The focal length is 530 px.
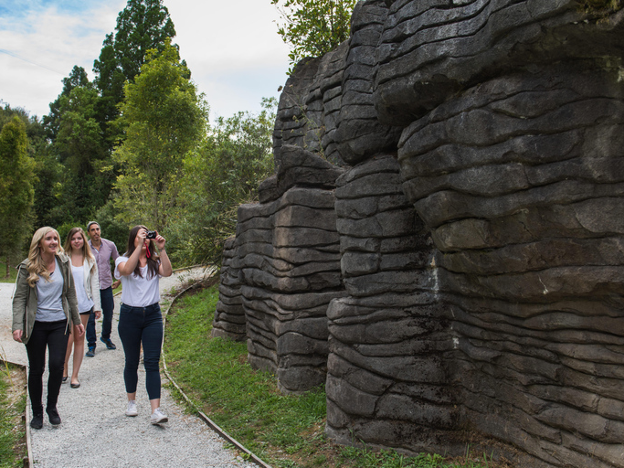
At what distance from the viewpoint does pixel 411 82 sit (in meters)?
4.15

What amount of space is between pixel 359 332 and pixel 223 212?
11.4 meters

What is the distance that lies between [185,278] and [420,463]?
1501 cm

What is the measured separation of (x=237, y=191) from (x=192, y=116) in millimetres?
10830

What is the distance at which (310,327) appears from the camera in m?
6.60

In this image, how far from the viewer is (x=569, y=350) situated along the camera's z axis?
3614mm

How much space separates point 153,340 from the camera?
5.32 m

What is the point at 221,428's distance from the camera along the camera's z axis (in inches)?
212

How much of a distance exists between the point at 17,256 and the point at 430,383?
91.7 feet

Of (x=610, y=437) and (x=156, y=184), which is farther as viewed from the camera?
(x=156, y=184)

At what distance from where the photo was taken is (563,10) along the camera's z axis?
3024 millimetres

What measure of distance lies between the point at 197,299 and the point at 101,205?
24.0 meters

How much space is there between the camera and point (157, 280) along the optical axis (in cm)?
549

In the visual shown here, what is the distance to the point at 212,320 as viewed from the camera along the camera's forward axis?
11859mm

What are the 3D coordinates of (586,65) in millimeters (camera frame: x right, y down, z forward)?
(1702, -1043, 3232)

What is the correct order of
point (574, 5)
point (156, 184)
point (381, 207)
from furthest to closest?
1. point (156, 184)
2. point (381, 207)
3. point (574, 5)

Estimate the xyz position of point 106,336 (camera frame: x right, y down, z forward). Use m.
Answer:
(-3.37, 1.69, 8.67)

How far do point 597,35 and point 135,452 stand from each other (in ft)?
15.9

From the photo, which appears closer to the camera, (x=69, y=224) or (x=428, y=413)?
(x=428, y=413)

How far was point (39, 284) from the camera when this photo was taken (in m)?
5.19

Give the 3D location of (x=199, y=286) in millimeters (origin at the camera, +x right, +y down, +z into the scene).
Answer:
(-3468, 1622, 16281)

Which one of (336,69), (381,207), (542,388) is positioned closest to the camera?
(542,388)

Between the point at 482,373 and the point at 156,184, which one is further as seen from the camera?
the point at 156,184
